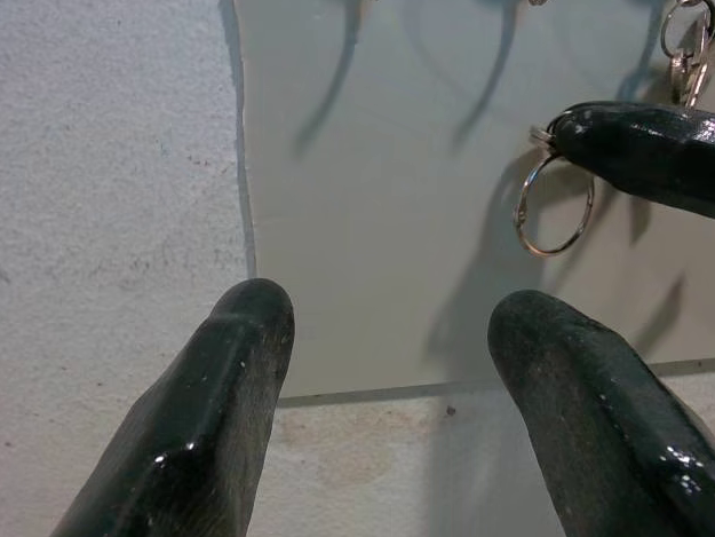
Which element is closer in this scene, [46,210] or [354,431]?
[46,210]

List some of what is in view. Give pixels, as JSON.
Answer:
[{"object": "thin key ring", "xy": [551, 206]}]

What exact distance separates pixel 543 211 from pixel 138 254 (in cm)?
18.3

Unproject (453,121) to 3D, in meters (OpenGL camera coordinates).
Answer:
(0.041, 0.062, -0.197)

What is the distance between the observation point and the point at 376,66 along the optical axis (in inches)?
7.34

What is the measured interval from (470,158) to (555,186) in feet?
0.142

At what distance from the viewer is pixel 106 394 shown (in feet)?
0.712

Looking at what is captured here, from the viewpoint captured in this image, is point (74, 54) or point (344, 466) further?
point (344, 466)

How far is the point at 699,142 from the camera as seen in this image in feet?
0.496

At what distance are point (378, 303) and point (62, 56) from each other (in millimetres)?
162

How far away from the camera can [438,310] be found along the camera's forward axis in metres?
0.225

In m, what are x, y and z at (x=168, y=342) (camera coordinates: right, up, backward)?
(-0.087, -0.034, -0.214)

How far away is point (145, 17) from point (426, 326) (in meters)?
0.176

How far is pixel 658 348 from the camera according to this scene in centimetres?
25.0

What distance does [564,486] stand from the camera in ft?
0.241

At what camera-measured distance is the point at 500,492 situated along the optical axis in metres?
0.269

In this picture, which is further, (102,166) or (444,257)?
(444,257)

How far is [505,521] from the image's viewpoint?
276 mm
